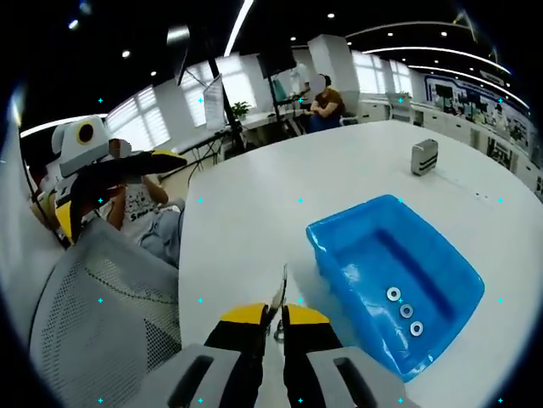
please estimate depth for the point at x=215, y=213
345 millimetres
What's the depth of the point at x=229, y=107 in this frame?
711 millimetres
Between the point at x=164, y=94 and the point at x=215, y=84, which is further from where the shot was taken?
the point at x=164, y=94
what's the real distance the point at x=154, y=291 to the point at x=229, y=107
811 millimetres
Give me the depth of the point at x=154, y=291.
188 millimetres
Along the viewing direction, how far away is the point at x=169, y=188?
3060 millimetres
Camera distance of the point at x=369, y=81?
3549 millimetres
